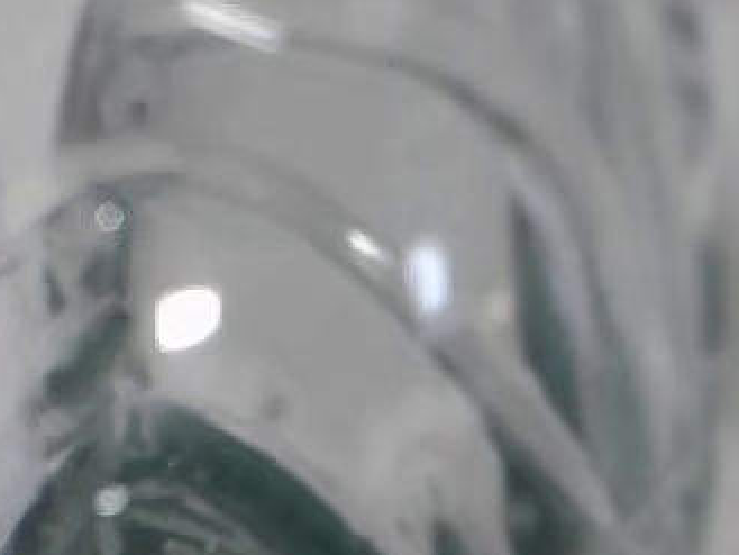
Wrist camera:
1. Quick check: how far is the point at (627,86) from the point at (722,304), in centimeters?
Looks like 4.9 centimeters.
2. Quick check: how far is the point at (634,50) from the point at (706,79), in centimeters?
Looks like 1.5 centimeters.
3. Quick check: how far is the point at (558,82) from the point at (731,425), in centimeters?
Looks like 8.3 centimeters.
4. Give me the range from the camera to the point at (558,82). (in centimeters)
Depth: 24.2 centimeters.
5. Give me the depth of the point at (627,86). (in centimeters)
It's about 23.5 centimeters away.
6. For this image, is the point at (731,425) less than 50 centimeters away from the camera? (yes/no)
Yes.
